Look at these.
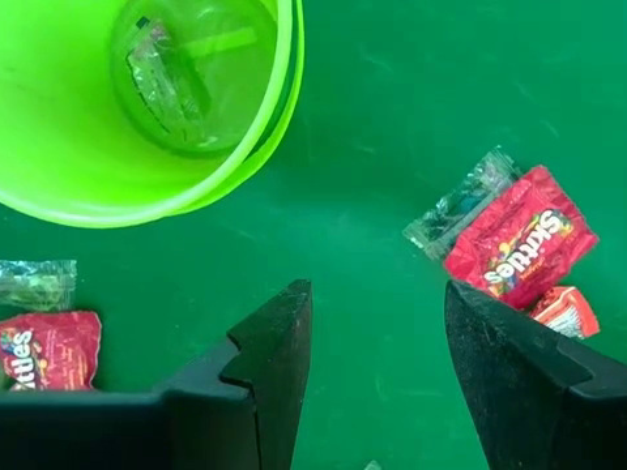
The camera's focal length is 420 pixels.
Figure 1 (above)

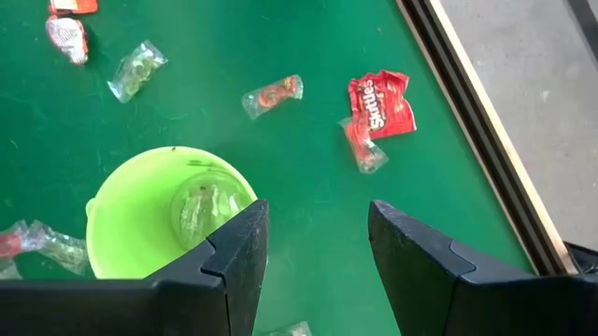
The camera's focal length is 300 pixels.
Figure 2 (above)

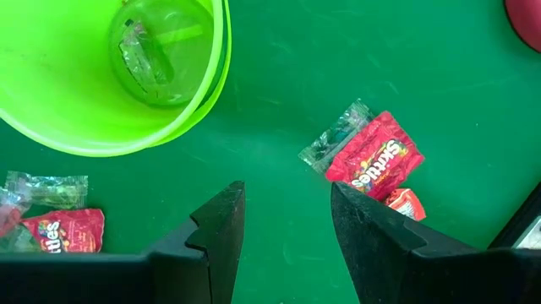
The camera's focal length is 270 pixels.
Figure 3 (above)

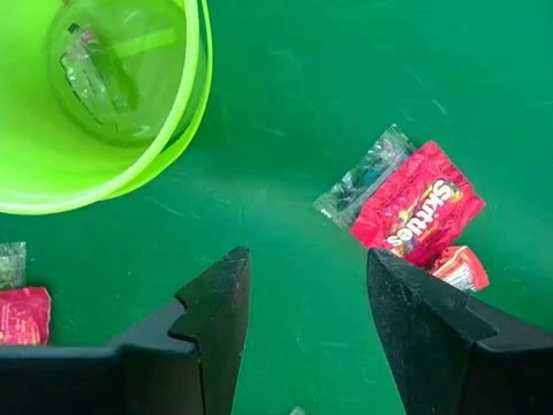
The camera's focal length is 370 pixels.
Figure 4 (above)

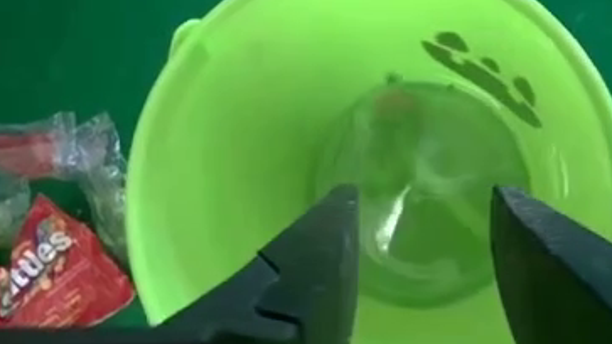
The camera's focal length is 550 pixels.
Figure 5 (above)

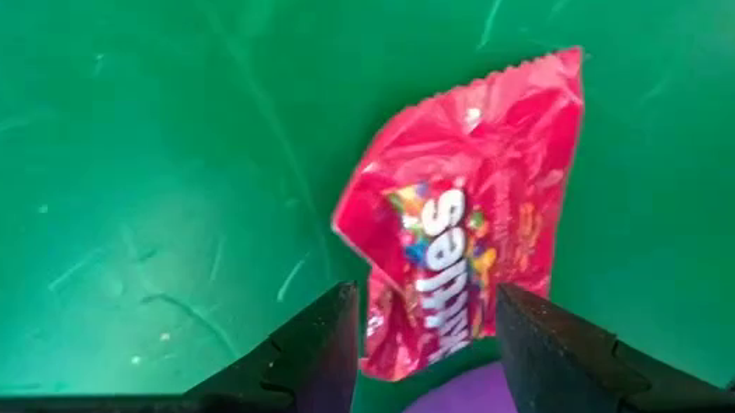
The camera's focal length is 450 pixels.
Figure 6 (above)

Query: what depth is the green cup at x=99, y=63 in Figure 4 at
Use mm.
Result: 237
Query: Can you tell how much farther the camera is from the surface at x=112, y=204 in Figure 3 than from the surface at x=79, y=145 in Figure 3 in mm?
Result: 129
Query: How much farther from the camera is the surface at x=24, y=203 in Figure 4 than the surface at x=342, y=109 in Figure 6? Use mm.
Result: 57
